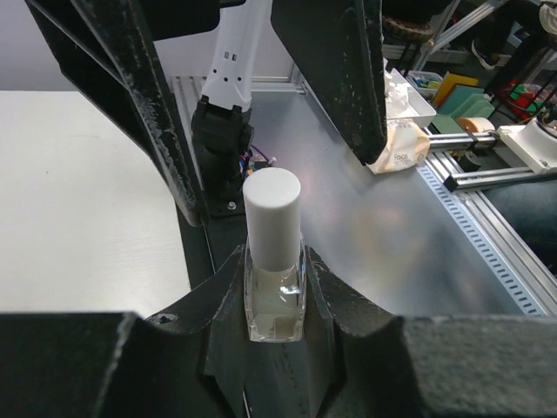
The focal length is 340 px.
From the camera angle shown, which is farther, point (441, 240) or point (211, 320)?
point (441, 240)

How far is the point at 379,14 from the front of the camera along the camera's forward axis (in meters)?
0.10

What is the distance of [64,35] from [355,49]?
3.57 inches

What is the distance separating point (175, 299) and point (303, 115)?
49.2 centimetres

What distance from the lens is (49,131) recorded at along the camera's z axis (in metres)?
0.57

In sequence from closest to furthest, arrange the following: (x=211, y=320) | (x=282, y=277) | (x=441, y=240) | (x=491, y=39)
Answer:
(x=211, y=320)
(x=282, y=277)
(x=441, y=240)
(x=491, y=39)

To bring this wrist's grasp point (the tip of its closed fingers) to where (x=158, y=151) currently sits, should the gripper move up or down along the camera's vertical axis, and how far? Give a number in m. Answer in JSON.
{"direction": "up", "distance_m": 0.032}

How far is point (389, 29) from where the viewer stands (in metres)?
1.61

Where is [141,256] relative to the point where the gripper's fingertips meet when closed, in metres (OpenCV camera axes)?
(-0.191, 0.041, 0.322)

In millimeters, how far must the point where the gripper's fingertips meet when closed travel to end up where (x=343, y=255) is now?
409

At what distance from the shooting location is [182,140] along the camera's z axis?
8.3cm

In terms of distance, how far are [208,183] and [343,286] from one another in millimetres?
484

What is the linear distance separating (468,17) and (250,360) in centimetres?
280.4

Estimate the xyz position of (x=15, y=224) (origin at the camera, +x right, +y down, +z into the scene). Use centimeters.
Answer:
(-36.0, 1.3, 45.9)

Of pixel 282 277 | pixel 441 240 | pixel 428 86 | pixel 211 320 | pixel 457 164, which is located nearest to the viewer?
pixel 211 320

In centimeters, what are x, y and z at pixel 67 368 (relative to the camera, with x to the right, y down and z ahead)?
(-1.9, 1.4, 3.1)

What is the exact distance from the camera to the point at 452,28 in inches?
93.91

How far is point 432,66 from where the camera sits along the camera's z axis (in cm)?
258.5

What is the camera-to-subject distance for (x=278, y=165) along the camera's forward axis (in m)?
0.64

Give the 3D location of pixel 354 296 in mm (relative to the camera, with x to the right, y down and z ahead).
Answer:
(20, 22, 92)

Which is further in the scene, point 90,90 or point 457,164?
point 457,164

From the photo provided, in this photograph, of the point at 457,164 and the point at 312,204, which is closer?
the point at 312,204

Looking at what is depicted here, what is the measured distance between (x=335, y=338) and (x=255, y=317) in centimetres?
4.7

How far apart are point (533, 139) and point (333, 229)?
1.857ft

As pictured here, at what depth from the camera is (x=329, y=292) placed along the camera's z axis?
96 millimetres

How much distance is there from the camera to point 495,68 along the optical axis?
269.9 centimetres

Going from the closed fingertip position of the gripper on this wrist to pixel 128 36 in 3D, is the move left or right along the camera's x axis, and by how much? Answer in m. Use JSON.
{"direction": "left", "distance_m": 0.031}
